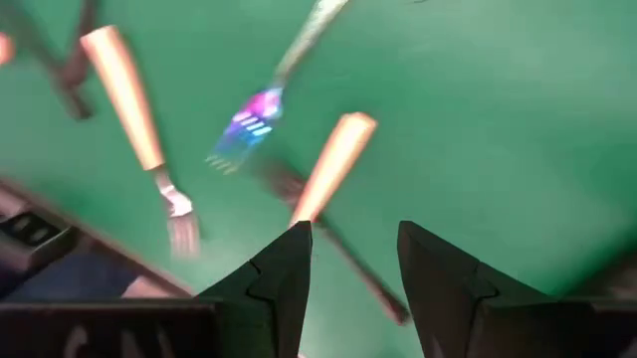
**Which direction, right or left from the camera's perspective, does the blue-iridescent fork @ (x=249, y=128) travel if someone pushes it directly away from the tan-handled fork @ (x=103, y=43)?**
right

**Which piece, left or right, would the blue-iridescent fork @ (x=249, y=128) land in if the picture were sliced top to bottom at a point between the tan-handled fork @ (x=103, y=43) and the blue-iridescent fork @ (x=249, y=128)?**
right

